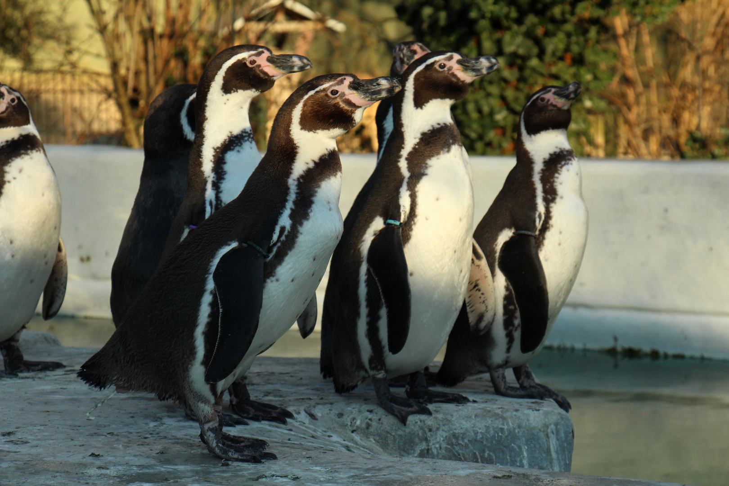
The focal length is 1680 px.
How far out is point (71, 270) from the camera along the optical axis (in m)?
12.6

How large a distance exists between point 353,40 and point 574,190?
77.7 ft

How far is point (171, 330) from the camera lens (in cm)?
456

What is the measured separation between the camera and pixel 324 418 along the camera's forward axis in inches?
230

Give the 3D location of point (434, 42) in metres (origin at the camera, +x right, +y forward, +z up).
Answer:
(0.59, 14.20, 1.70)

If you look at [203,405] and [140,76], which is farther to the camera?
[140,76]

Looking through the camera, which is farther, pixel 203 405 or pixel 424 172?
pixel 424 172

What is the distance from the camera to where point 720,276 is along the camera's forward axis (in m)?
10.1

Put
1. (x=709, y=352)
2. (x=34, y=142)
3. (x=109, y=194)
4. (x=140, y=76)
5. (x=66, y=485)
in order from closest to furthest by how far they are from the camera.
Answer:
(x=66, y=485), (x=34, y=142), (x=709, y=352), (x=109, y=194), (x=140, y=76)

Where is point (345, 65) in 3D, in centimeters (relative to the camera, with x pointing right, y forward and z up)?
(-30, 2627, 278)

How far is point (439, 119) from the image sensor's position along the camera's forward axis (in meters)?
5.89

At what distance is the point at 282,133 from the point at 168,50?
41.1 feet

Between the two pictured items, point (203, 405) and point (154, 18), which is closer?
point (203, 405)

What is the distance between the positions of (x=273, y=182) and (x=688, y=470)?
2.40 m

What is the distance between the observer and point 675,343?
33.4ft

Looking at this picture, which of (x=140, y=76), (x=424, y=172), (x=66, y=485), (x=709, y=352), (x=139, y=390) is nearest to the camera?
(x=66, y=485)

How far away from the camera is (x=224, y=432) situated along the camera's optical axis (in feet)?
15.9

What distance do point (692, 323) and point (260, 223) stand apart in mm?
6044

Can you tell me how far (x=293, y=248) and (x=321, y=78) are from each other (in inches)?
22.1

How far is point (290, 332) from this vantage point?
11.7 metres

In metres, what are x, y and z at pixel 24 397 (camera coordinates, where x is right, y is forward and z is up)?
(-1.20, 5.91, -0.54)

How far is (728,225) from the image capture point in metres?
10.1

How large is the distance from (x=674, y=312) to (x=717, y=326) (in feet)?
1.09
